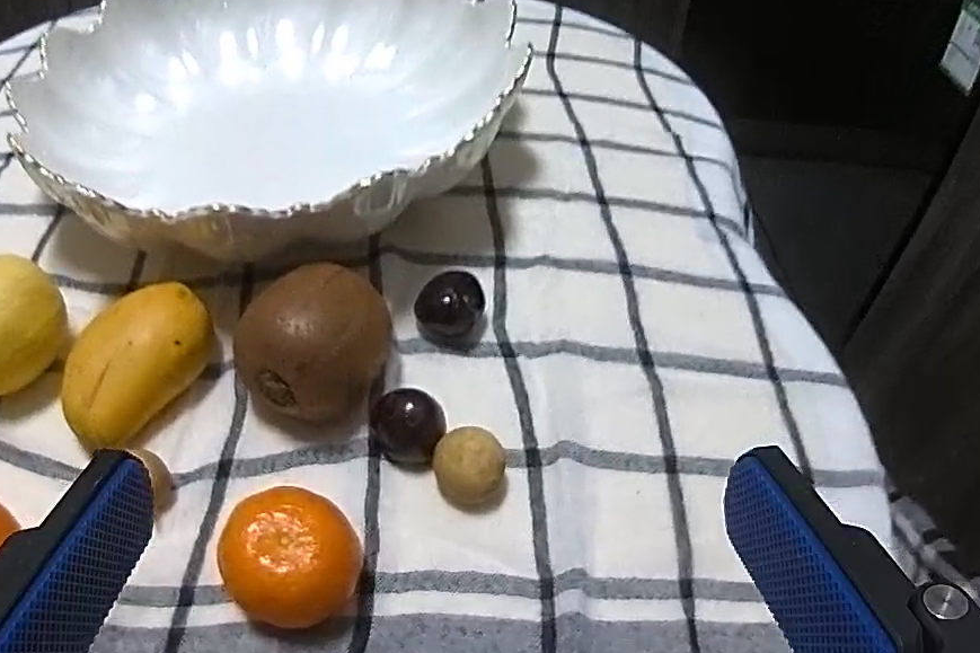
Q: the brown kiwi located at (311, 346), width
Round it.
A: 5 centimetres
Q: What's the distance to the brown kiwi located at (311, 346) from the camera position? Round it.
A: 24 centimetres
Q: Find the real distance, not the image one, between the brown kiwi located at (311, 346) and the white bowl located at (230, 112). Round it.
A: 22 centimetres
